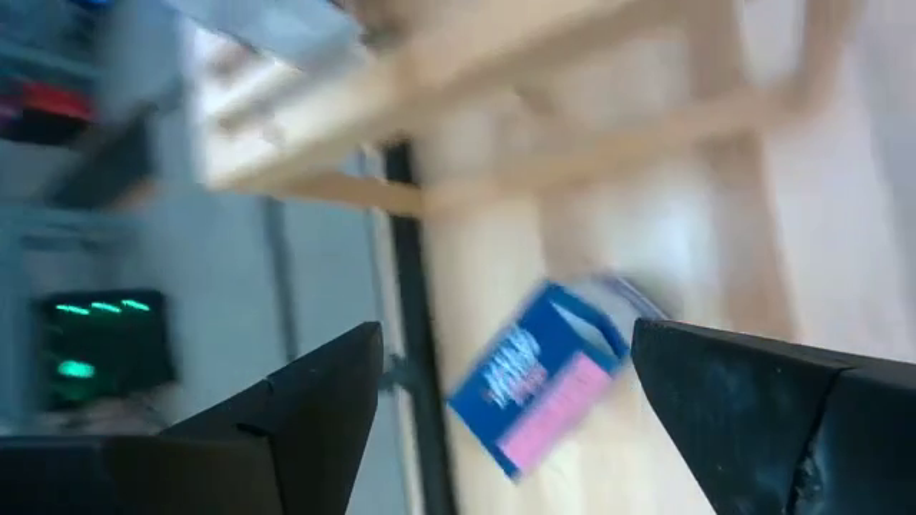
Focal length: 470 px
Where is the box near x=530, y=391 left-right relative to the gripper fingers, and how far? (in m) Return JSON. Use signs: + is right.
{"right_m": 0.015}
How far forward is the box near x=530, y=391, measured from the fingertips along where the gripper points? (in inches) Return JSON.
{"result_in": 2.0}
